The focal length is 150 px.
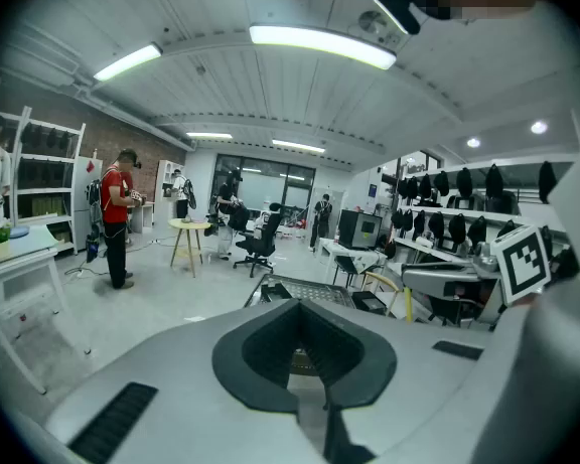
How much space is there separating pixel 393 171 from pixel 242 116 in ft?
18.177

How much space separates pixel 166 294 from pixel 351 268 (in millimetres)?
2422

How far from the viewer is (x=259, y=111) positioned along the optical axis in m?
2.446

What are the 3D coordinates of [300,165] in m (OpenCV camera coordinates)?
(0.348, -2.236, 4.837)

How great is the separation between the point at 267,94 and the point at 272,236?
2301mm

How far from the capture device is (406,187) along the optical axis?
156.9 cm

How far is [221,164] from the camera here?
15.630ft

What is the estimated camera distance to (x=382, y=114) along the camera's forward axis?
1780mm

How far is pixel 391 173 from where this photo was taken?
497.8cm

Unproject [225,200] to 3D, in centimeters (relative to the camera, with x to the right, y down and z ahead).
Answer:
(-107.4, -51.0, 238.4)

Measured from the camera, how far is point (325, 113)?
7.168 feet

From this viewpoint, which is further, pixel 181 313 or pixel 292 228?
pixel 292 228

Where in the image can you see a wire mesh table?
(309,291)

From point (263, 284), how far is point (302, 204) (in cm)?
433.0

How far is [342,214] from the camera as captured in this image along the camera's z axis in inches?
80.65

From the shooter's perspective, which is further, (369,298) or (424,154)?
(424,154)

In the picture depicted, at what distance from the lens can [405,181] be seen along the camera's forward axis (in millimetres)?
1608

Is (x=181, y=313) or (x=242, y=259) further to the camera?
(x=242, y=259)
